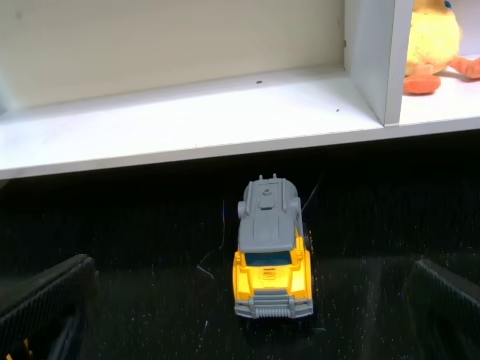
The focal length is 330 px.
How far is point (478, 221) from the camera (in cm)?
29.1
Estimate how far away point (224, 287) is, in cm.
28.1
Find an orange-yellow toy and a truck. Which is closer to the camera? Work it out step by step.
Orange-yellow toy: at (435, 30), depth ≈ 31.8 cm
Truck: at (271, 264), depth ≈ 22.9 cm
Depths: 22.9 < 31.8
Closer to the camera: truck
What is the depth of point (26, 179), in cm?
50.3
